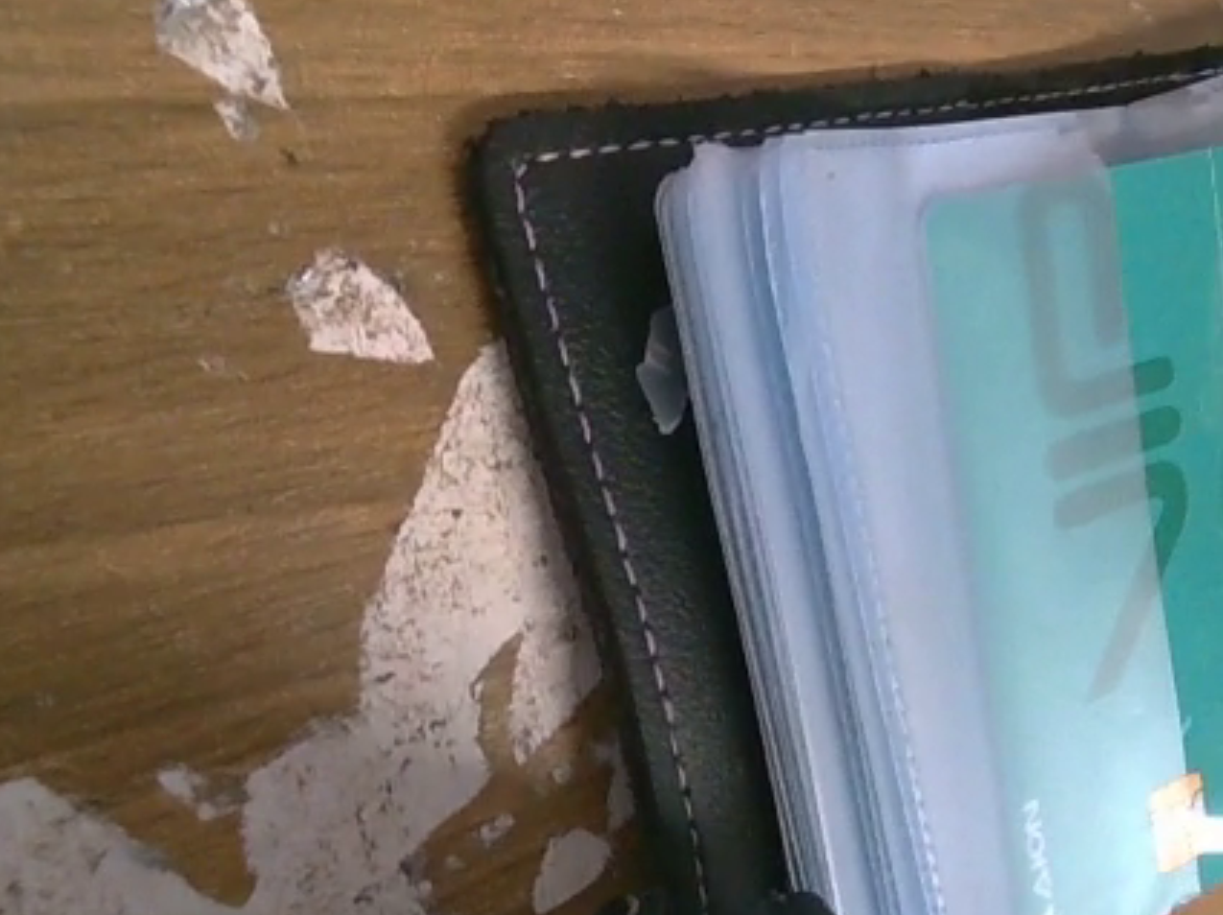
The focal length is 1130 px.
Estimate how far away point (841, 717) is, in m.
0.10
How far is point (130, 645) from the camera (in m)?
0.07
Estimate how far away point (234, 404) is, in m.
0.07
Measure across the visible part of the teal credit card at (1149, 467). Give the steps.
Physical size ≈ 8.6 cm
Opposite edges: (1105, 171), (1212, 885)
Apparent size = sqrt((1212 - 1105)^2 + (885 - 171)^2) = 722 px
